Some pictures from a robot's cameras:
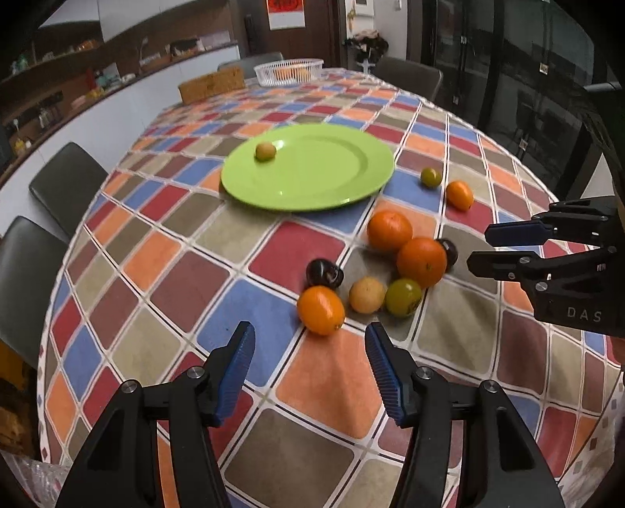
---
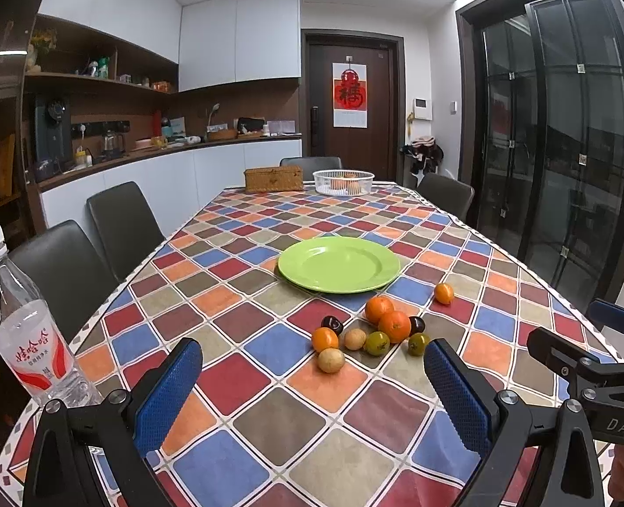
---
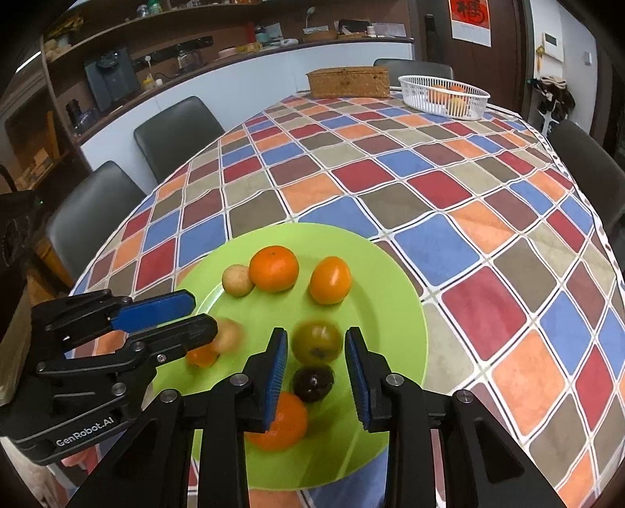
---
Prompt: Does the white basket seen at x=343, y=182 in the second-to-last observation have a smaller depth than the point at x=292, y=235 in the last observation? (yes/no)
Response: no

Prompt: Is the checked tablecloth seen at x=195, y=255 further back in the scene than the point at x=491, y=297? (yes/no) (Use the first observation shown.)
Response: yes

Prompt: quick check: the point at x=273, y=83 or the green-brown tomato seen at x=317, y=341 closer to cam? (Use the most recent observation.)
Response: green-brown tomato seen at x=317, y=341

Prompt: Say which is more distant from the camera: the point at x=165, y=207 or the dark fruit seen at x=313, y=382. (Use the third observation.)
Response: point at x=165, y=207

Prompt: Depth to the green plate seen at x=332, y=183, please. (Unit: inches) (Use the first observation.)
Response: 10.6

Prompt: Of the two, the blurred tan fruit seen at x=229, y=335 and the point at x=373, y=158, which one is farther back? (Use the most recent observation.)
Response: point at x=373, y=158

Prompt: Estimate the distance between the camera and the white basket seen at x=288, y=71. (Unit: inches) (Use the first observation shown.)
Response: 24.6

